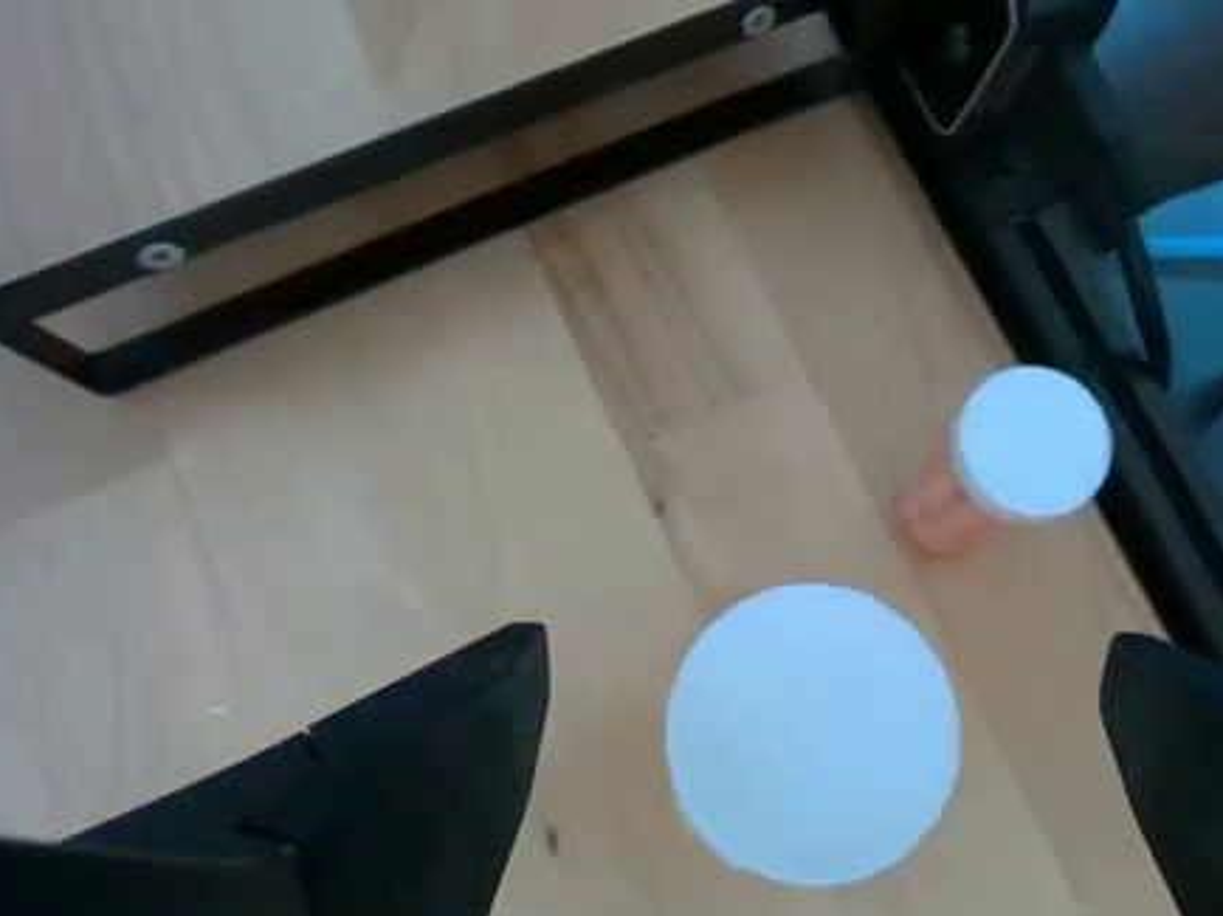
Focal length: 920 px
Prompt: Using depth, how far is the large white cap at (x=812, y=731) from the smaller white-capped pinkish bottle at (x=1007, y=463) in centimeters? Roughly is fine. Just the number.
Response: 5

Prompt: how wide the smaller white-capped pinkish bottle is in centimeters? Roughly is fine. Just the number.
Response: 2

